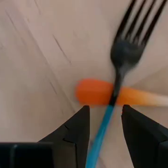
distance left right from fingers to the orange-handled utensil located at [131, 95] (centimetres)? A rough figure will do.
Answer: 2 cm to the right.
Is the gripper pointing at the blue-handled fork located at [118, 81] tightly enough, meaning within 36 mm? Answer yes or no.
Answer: Yes.
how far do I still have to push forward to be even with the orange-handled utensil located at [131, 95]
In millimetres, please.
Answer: 15 mm.
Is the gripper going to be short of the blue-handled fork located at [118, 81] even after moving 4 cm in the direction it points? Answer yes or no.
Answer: No.
